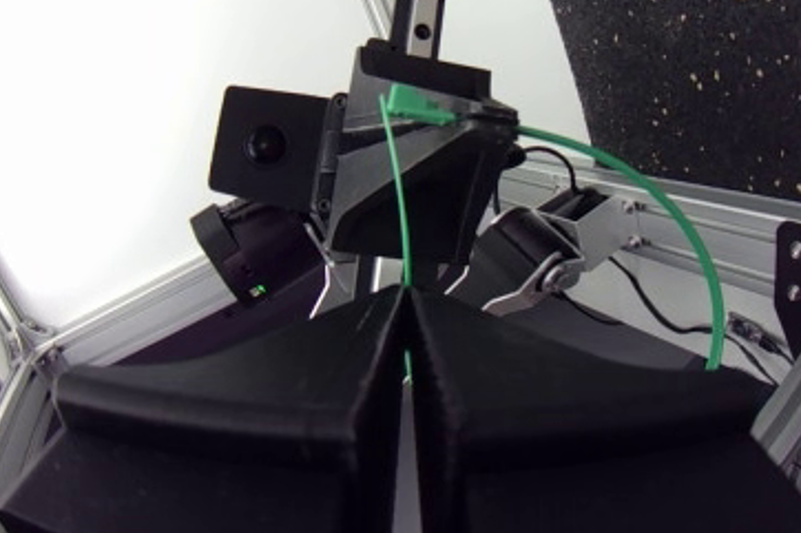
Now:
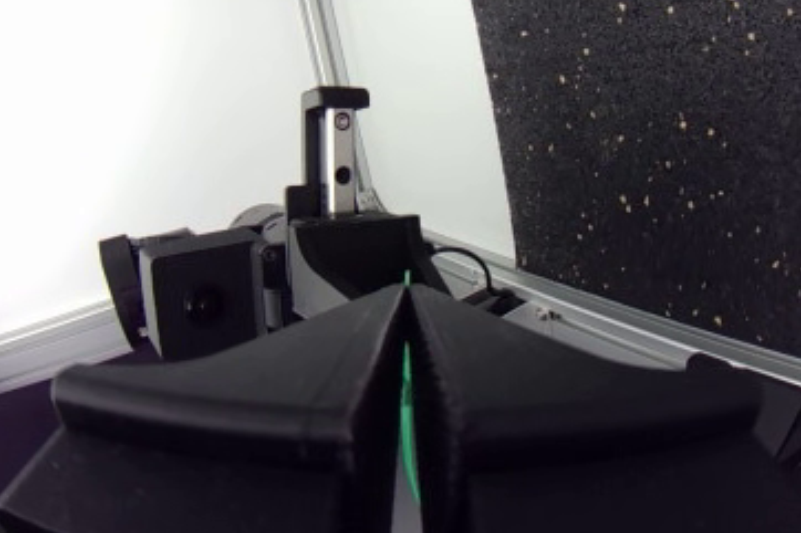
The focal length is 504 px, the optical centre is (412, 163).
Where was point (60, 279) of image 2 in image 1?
[134, 250]
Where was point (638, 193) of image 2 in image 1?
[707, 69]
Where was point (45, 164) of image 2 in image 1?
[108, 139]
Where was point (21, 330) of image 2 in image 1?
[102, 308]
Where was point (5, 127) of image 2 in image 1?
[63, 110]
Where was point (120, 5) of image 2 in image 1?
out of view
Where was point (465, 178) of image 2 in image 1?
[533, 86]
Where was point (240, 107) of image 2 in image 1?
[296, 53]
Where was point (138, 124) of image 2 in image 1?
[197, 85]
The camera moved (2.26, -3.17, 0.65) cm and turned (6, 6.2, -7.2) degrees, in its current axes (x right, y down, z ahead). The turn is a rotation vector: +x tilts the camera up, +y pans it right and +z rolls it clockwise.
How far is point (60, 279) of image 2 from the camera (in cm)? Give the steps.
Match in image 1: (134, 250)
Lens distortion: too large to triangulate
Depth ≈ 60.2 cm
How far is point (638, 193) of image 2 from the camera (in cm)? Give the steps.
Match in image 1: (707, 69)
Lens distortion: too large to triangulate
Depth ≈ 35.2 cm
